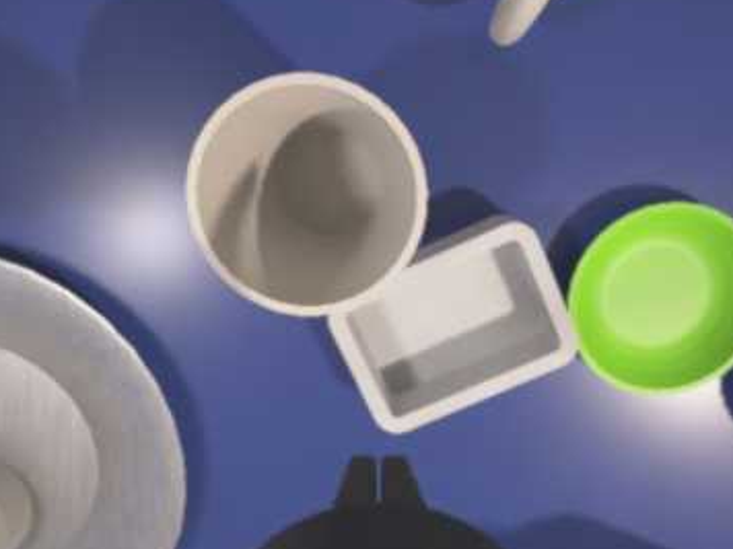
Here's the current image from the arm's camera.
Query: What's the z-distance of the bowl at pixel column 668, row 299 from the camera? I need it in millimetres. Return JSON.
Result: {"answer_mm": 294}
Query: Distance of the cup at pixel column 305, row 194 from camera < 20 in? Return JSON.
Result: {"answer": true}
